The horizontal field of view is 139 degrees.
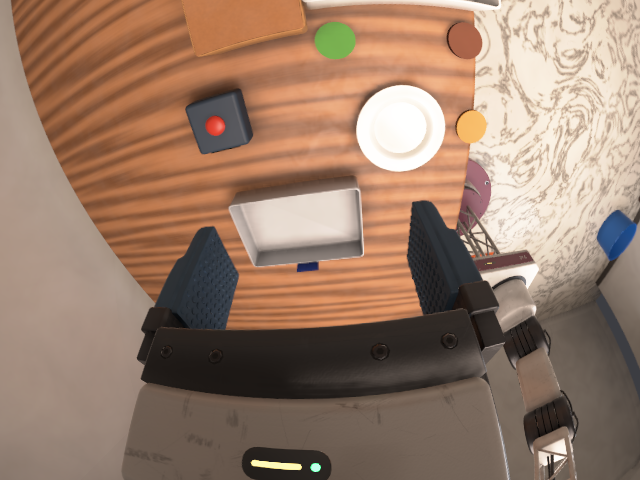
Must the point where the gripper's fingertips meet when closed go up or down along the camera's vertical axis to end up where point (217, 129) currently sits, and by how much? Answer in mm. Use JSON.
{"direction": "up", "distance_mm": 187}

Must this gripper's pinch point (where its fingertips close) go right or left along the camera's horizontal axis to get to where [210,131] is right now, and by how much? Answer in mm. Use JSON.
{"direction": "left", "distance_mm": 183}

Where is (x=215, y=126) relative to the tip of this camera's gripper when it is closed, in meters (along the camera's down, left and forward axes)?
(-0.192, 0.173, 0.259)

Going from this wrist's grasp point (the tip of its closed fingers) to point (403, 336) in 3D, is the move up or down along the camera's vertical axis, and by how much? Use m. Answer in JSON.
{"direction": "down", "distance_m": 0.023}

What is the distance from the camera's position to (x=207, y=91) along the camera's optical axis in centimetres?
39.3

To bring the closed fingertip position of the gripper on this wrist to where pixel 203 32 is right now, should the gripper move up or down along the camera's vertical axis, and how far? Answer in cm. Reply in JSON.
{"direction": "up", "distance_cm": 28.5}

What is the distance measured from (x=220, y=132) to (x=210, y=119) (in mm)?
29

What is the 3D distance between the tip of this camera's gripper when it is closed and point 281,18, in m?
0.316

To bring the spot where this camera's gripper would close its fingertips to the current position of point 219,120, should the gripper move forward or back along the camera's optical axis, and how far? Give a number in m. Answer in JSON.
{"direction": "forward", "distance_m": 0.254}

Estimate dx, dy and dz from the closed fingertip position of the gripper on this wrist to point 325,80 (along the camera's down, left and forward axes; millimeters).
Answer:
(-271, -12, 259)

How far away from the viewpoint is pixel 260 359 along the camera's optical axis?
0.061m

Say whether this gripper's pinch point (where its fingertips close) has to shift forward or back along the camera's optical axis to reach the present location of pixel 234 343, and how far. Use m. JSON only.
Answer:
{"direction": "back", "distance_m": 0.066}

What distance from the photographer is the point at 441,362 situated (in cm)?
5.3

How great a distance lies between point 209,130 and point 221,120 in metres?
0.028

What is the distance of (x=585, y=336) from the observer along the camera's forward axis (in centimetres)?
209.7

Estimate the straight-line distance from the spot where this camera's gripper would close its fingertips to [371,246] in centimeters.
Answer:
52.8

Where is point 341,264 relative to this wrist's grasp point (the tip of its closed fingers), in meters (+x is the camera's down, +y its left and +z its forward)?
(0.063, -0.059, 0.554)

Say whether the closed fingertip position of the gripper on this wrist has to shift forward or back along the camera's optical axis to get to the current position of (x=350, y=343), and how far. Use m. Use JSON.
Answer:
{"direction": "back", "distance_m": 0.070}

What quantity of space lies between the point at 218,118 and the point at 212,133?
0.096ft

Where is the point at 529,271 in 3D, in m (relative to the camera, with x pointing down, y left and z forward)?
(0.118, -0.783, 0.763)
